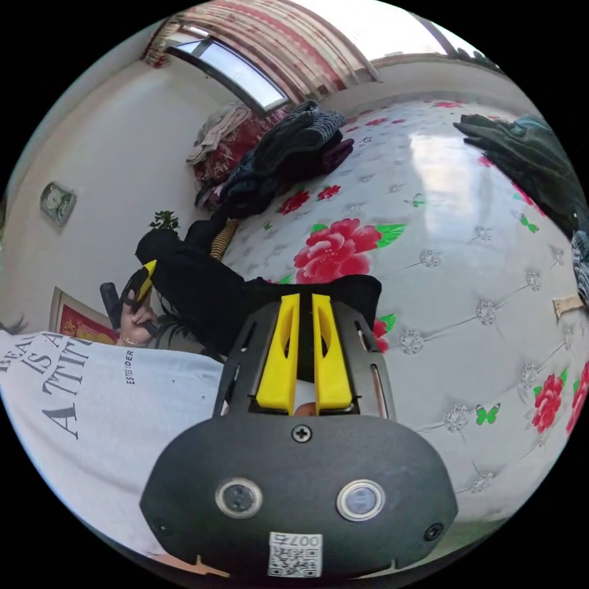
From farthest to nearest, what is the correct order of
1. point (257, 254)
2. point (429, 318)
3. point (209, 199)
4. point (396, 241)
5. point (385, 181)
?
point (209, 199) > point (257, 254) > point (385, 181) > point (396, 241) > point (429, 318)

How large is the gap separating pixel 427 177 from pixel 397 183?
118mm

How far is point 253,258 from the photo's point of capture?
0.844 meters

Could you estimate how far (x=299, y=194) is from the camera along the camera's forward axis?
88.3 centimetres

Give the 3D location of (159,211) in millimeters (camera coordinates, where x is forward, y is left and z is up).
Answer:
(1503, 1634, 1087)

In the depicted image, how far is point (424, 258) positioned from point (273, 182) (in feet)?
3.581

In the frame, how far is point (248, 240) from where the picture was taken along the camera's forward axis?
3.310ft

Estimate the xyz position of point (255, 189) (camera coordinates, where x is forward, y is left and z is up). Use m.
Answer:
(1.025, 0.279, 0.776)

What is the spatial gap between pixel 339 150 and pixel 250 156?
63.3 centimetres

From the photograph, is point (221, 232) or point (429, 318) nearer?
point (429, 318)

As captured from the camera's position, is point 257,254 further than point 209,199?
No

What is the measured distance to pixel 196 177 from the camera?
65.79 inches

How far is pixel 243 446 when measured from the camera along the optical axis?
0.041 m

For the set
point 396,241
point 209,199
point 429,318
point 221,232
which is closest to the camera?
point 429,318

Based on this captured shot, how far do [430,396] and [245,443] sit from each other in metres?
0.340

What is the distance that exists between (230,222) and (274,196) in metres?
0.427

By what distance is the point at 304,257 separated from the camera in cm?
60.2

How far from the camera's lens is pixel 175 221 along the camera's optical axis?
131.4 centimetres

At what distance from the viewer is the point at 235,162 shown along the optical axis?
4.542ft

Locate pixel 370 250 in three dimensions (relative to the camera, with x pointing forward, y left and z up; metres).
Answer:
(0.441, -0.210, 0.143)

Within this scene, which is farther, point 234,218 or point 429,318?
point 234,218

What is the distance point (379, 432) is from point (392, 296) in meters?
0.370

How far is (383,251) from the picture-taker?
41.5 cm
